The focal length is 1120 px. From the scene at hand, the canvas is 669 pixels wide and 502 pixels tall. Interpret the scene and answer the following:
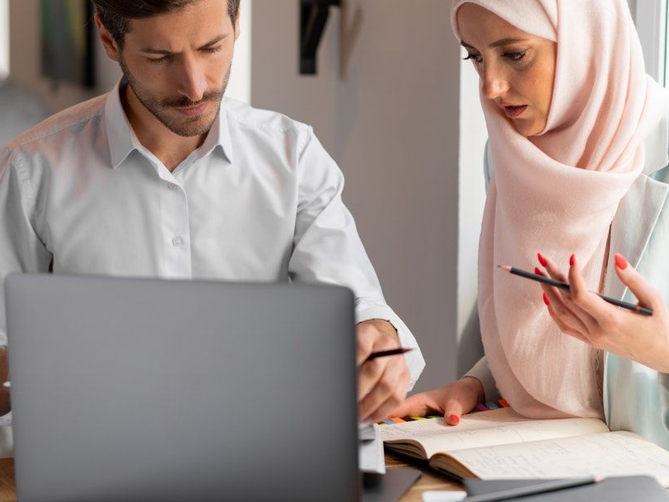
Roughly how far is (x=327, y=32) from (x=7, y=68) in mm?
5173

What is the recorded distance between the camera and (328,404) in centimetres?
103

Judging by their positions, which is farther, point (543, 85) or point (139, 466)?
point (543, 85)

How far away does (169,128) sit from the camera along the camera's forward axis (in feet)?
5.49

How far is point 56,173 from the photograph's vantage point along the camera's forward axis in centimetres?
165

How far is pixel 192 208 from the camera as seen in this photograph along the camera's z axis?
67.5 inches

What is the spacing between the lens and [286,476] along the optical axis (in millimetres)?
1064

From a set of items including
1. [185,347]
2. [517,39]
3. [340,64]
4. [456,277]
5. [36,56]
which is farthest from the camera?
[36,56]

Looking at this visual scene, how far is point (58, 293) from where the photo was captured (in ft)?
3.59

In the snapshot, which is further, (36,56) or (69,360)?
(36,56)

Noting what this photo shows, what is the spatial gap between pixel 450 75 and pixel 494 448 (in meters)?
0.91

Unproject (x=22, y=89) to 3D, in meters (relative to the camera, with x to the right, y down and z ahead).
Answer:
(-1.18, -0.61, 4.25)

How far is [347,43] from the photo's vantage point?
2.70 m

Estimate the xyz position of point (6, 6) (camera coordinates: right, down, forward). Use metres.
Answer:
(-2.23, -1.66, 7.64)

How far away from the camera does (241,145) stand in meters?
1.76

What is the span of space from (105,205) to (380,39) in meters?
1.00

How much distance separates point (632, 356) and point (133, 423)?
66 centimetres

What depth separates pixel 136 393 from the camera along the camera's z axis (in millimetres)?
1087

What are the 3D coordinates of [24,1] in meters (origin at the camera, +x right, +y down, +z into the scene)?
(-1.68, -1.35, 6.07)

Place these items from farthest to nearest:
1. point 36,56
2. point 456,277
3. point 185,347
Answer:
point 36,56, point 456,277, point 185,347

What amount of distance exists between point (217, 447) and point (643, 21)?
141cm

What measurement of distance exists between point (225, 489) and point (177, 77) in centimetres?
71

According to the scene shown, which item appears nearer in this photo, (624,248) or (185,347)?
(185,347)
